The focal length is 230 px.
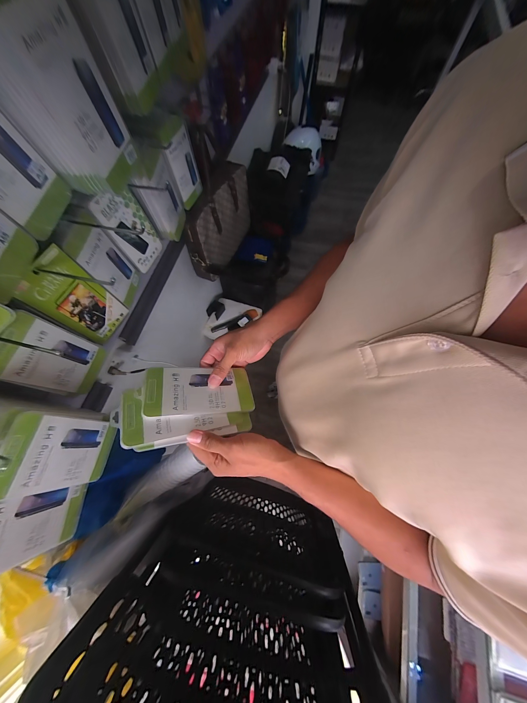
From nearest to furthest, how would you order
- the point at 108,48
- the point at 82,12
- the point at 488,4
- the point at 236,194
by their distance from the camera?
the point at 82,12, the point at 108,48, the point at 236,194, the point at 488,4

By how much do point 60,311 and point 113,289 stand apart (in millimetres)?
100

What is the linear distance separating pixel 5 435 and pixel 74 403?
0.671ft

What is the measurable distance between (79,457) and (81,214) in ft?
1.215

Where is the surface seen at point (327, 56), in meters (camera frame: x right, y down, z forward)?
(0.491, -2.262, 1.732)

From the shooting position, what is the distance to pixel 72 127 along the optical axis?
9.10 inches

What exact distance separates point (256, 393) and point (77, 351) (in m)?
1.087

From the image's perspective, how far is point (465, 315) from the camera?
5.20 inches

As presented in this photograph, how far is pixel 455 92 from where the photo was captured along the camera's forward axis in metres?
0.164

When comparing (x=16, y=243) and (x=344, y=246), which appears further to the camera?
(x=344, y=246)

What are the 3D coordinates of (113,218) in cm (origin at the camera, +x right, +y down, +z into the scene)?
(-26.7, -23.6, 40.2)

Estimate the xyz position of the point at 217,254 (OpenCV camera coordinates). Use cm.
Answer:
(-17.0, -35.9, 83.6)

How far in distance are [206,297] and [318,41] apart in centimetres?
210.8

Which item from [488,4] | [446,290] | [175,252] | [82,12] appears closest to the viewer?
[446,290]

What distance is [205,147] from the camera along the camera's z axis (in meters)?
0.637

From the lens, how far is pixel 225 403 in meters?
0.363

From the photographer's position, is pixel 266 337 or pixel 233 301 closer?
pixel 266 337

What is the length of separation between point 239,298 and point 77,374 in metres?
0.835

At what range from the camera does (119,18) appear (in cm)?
28.7

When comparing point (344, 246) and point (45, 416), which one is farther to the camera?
point (344, 246)

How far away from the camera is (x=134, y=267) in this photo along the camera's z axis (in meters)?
0.483

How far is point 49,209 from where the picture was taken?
1.011ft

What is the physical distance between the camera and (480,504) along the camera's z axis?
0.438ft
